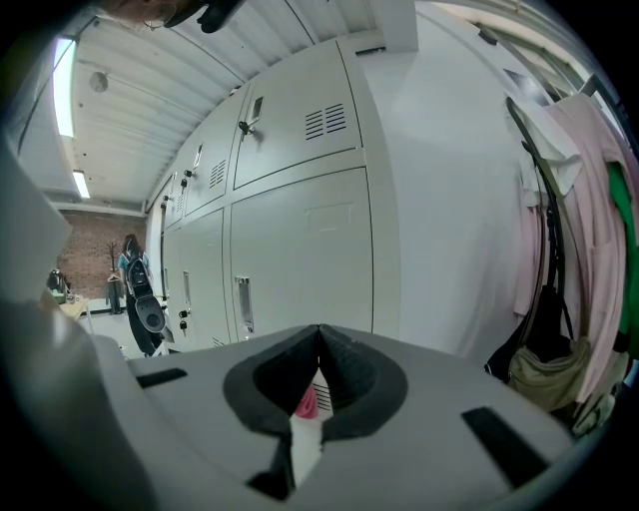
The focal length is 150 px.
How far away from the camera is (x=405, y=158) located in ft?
0.507

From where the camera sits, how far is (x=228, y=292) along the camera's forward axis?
0.284 metres

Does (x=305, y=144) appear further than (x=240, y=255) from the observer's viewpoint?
No

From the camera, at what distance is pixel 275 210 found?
0.232 meters

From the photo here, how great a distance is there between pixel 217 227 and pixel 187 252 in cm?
20.4

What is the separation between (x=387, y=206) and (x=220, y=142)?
478 mm

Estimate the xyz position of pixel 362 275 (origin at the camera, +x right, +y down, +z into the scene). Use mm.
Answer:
(52, 27, 176)

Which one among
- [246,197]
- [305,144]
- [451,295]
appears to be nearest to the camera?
[451,295]

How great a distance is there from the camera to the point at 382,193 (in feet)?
0.545

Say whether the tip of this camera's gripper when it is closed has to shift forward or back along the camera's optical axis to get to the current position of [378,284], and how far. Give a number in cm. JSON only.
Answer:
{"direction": "forward", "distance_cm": 6.1}

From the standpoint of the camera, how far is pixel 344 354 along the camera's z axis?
75 millimetres

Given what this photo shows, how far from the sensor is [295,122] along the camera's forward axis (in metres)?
0.221

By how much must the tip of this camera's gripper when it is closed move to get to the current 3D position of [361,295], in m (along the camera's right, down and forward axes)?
(0.058, -0.001, 0.070)

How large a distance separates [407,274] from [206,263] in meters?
0.417

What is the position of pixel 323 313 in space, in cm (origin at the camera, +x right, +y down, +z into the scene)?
(0.6, 8.2, 19.6)

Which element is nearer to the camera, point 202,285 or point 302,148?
point 302,148

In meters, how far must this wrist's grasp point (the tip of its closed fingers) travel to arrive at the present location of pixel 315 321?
0.105

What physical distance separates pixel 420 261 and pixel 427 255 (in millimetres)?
11

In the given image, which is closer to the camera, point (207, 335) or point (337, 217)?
point (337, 217)

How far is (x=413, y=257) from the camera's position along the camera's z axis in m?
0.153

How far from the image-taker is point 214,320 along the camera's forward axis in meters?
0.316

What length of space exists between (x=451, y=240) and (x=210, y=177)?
52.3cm

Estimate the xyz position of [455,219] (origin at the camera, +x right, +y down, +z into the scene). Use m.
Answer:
(0.153, -0.039, 0.134)

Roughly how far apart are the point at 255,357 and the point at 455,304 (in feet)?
0.657

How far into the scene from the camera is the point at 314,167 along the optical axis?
0.204 metres

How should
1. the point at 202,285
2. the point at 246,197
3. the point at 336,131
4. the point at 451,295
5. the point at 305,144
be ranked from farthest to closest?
the point at 202,285
the point at 246,197
the point at 305,144
the point at 336,131
the point at 451,295

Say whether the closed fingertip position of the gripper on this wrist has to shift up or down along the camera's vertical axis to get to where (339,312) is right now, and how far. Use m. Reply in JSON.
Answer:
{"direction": "down", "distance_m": 0.024}
